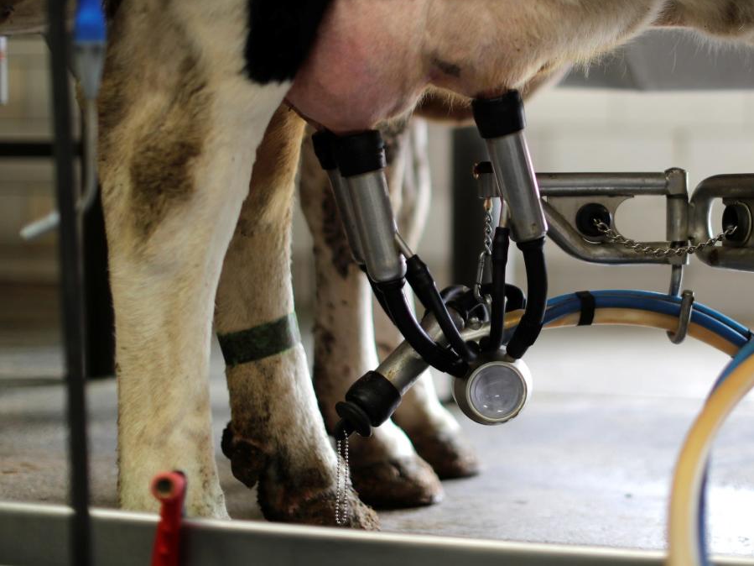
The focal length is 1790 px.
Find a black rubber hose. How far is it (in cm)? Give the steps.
Position in the image: (533, 297)
Endpoints: (522, 355), (539, 238)
Apparent size = sqrt((539 - 522)^2 + (355 - 238)^2) = 118 px
True size: about 13.4 cm
Distance from the camera = focal length * true size / apparent size = 1790 * 13.4 / 118 = 203.3 cm
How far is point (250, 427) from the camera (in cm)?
233.1
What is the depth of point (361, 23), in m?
1.902
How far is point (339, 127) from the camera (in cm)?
199.5
